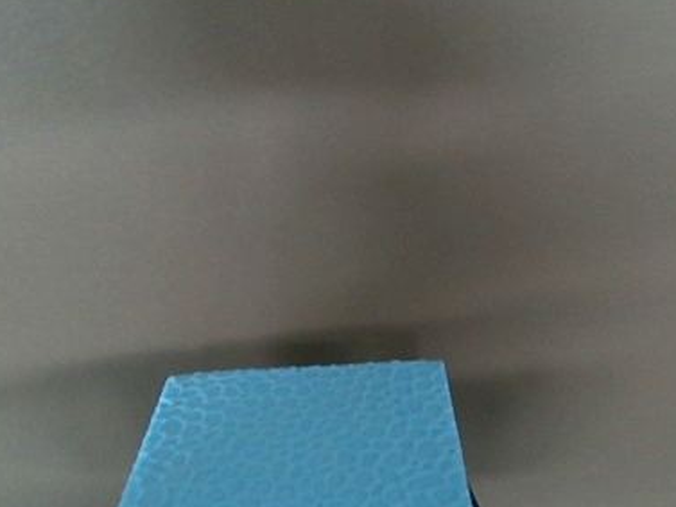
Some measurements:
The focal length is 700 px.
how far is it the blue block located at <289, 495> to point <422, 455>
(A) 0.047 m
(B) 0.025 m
(B)
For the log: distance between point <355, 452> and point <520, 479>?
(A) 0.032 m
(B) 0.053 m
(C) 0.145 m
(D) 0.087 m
(D)
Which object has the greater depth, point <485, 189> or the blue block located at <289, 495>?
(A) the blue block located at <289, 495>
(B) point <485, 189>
(B)
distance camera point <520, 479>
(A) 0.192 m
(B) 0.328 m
(A)
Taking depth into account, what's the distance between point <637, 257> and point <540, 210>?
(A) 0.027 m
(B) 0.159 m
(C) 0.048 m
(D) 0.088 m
(A)
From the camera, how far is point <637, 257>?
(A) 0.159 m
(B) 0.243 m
(A)
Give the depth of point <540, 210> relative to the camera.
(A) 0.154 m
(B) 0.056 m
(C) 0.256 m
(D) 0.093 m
(A)
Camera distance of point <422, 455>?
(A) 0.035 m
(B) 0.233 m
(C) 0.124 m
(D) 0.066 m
(C)
